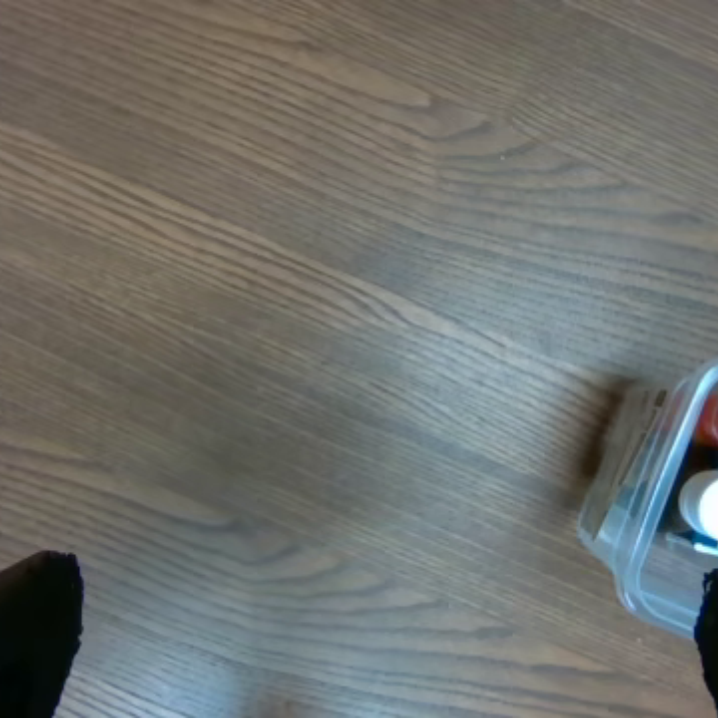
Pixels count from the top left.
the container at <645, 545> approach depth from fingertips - 157 millimetres
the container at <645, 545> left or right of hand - Right
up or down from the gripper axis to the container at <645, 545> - Down
